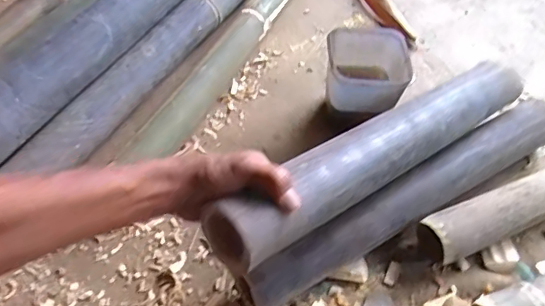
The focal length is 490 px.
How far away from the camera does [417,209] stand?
2.009 ft

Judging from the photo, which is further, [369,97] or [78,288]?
[369,97]

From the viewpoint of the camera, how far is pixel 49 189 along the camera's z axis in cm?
37.4

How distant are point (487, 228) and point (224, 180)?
0.349 metres

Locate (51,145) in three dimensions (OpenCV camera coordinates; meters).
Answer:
(-0.286, -0.009, 0.633)

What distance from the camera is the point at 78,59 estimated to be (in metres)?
0.634

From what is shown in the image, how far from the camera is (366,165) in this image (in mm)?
513

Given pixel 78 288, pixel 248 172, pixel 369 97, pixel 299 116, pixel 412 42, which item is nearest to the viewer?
pixel 248 172

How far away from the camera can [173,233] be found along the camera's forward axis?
2.119 feet

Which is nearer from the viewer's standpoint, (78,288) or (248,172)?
(248,172)

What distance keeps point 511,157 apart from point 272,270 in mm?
373

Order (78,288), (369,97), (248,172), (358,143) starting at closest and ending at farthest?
(248,172) < (358,143) < (78,288) < (369,97)

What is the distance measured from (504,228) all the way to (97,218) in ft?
1.580

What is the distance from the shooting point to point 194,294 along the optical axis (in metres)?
0.601

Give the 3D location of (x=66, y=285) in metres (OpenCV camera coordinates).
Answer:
(-0.253, 0.163, 0.601)

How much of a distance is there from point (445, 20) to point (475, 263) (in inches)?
18.51

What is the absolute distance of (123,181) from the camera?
1.371 feet

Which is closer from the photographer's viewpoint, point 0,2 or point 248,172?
point 248,172

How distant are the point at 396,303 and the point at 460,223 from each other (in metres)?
0.124

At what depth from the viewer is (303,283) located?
561 millimetres

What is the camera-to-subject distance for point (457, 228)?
0.590 m

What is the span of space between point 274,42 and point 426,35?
0.892ft

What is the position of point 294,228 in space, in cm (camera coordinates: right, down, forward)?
(2.1, 7.2, 46.6)
